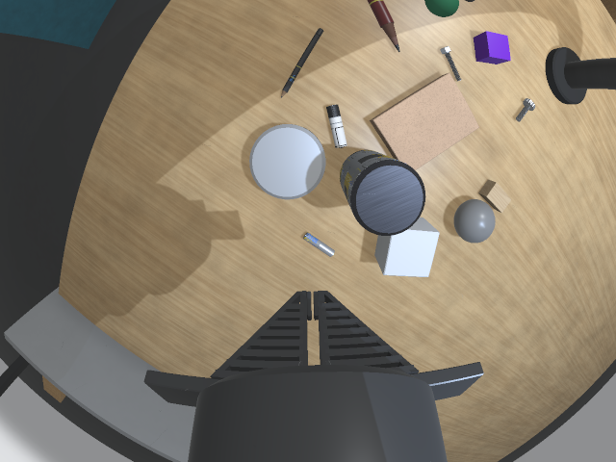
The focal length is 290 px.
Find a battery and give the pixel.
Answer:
(336,126)

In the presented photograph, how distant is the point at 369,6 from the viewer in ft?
0.89

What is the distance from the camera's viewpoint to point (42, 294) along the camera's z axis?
152.7 centimetres

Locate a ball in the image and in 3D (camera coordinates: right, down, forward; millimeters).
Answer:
(474, 220), at (200, -12, 307)

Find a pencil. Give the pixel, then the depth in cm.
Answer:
(301, 62), 29.4 cm

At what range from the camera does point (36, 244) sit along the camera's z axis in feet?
4.53

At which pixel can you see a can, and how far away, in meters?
[382,192], 0.228 meters

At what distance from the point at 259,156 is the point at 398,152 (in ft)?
0.52

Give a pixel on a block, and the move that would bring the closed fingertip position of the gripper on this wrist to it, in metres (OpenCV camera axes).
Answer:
(408, 250), offset (0.112, -0.008, 0.179)

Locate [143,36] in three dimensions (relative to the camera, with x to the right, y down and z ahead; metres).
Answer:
(-0.768, -0.912, 0.984)

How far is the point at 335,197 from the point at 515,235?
0.29 meters

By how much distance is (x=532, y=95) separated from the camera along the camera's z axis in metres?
0.29

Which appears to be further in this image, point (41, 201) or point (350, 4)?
point (41, 201)

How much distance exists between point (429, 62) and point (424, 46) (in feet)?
0.07

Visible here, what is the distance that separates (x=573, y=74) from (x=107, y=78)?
1.67 metres

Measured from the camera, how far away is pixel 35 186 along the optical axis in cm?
123.9

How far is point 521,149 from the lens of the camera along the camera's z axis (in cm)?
32.1

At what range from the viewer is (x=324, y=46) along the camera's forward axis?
11.50 inches

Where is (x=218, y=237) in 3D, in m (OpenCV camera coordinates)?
(-0.120, 0.008, 0.378)

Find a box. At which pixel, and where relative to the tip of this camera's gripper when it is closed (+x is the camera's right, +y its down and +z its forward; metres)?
[425,122], offset (0.133, -0.154, 0.161)

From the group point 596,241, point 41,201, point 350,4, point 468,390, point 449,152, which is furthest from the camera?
point 41,201

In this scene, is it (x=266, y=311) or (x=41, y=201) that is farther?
(x=41, y=201)

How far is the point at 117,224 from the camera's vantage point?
376 mm
